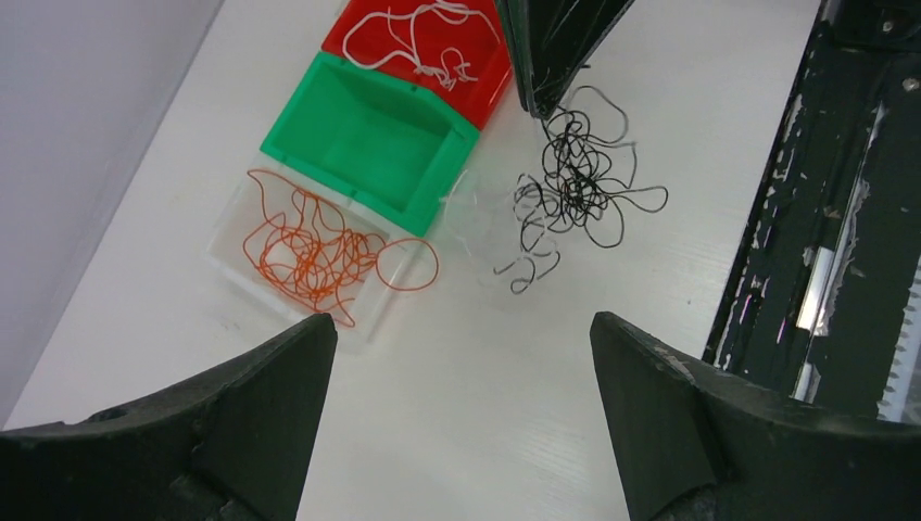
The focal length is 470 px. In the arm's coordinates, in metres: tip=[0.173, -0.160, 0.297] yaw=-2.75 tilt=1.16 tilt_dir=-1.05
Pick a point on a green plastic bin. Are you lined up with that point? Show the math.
Green plastic bin: pixel (369, 135)
Going straight down, the gripper lands at: (557, 362)
Gap right in the image ≈ -0.193 m
Gap up in the image ≈ 0.253 m
Image right, in the arm's axes = (cos(yaw), sin(yaw)) = (cos(-2.75), sin(-2.75)) = (-0.924, -0.382)
Image up, in the arm's axes = (-sin(yaw), cos(yaw)) = (0.382, -0.924)
Move = gap right × image right + gap up × image up = -0.193 × (-0.924, -0.382) + 0.253 × (0.382, -0.924) = (0.275, -0.160) m
Target = tip + move = (0.173, -0.160) + (0.275, -0.160) = (0.448, -0.320) m
Distance to move = √(0.275² + (-0.160)²) = 0.318 m
Lined up (within 0.02 m)? 0.318 ≥ 0.02, so no
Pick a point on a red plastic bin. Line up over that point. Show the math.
Red plastic bin: pixel (471, 98)
Going straight down, the gripper lands at: (557, 362)
Gap right in the image ≈ -0.063 m
Gap up in the image ≈ 0.247 m
Image right, in the arm's axes = (cos(yaw), sin(yaw)) = (cos(-2.75), sin(-2.75)) = (-0.924, -0.382)
Image up, in the arm's axes = (-sin(yaw), cos(yaw)) = (0.382, -0.924)
Move = gap right × image right + gap up × image up = -0.063 × (-0.924, -0.382) + 0.247 × (0.382, -0.924) = (0.153, -0.204) m
Target = tip + move = (0.173, -0.160) + (0.153, -0.204) = (0.326, -0.364) m
Distance to move = √(0.153² + (-0.204)²) = 0.255 m
Lined up before moving (within 0.02 m)? 0.255 ≥ 0.02, so no
